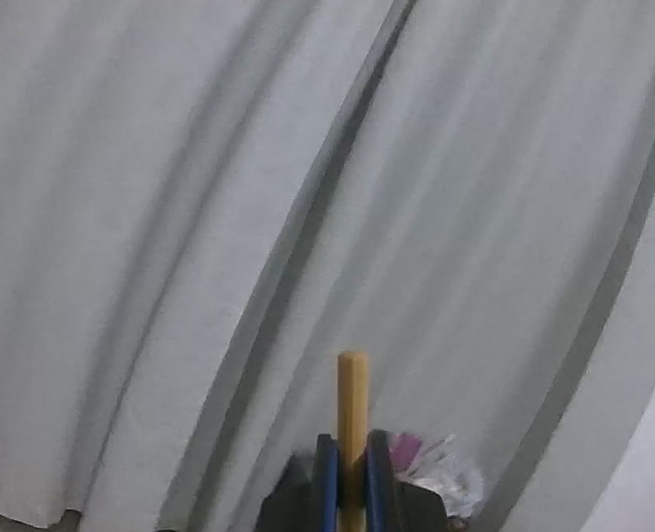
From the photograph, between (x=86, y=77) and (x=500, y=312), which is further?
(x=500, y=312)

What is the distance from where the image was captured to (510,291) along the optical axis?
1.373 m

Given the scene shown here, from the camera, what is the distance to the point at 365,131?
1036 mm

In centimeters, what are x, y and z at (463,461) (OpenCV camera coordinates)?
(40.4, 57.0, 137.0)

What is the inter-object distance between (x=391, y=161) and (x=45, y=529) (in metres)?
1.239

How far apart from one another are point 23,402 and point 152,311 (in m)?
0.379

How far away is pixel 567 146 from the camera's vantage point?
52.97 inches

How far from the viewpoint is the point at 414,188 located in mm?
1170

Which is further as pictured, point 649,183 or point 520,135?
point 649,183

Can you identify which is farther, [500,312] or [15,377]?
[500,312]

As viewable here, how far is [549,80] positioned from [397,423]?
1080 millimetres

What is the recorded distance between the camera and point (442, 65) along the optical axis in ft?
3.675

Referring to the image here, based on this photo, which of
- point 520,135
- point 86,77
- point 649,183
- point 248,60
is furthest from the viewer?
point 649,183

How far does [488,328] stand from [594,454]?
0.493 m

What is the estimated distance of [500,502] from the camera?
4.643ft

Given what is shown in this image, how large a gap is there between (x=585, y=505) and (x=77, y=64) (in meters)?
1.669

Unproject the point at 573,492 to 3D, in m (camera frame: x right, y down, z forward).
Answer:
(0.709, 0.630, 1.212)

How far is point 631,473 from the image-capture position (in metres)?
1.152

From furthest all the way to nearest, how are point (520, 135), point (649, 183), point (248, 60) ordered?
point (649, 183), point (520, 135), point (248, 60)

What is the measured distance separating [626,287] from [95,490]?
1605 millimetres

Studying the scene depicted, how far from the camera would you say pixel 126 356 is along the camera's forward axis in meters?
1.041

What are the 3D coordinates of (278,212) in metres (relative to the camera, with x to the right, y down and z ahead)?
(-0.098, -0.108, 1.005)

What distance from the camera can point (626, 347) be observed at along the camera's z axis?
1299 millimetres
